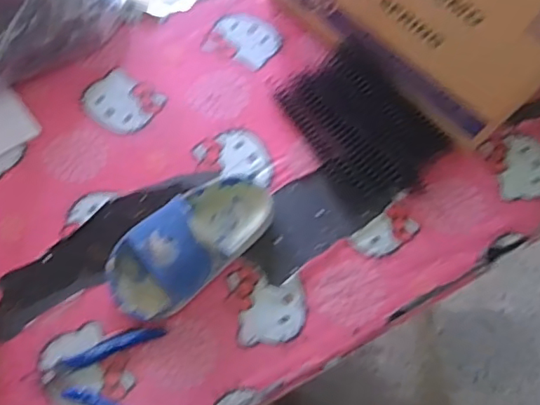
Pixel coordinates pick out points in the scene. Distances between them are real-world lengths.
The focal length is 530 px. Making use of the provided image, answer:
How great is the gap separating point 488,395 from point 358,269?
1039 millimetres

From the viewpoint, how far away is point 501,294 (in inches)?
58.91

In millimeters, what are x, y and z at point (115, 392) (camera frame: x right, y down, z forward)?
(-135, 166, 439)

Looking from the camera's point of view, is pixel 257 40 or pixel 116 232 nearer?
pixel 116 232

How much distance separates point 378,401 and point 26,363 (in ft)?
3.509

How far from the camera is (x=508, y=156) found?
0.623 meters

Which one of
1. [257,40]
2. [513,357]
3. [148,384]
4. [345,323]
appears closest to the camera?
[148,384]

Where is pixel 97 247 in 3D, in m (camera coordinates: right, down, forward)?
(-0.168, 0.044, 0.495)

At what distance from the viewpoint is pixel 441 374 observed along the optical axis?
139.5 cm

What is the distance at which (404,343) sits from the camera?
4.533 ft

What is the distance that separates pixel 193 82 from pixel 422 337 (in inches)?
41.20

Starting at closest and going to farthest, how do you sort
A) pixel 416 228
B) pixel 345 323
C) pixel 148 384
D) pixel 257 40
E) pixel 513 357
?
pixel 148 384 → pixel 345 323 → pixel 416 228 → pixel 257 40 → pixel 513 357

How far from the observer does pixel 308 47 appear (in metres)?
0.647

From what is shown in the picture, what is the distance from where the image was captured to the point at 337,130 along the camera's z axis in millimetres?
584

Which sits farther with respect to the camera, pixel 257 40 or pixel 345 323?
pixel 257 40

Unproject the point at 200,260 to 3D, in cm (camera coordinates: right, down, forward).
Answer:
(-6.2, 5.1, 46.2)

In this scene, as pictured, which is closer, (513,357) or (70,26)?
(70,26)

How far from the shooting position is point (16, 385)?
42.4cm

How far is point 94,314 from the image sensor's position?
46.5 centimetres

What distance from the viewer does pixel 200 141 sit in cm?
56.7

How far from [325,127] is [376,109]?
0.057 meters

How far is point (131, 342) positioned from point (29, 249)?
136mm

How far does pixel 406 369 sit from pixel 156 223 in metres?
1.071
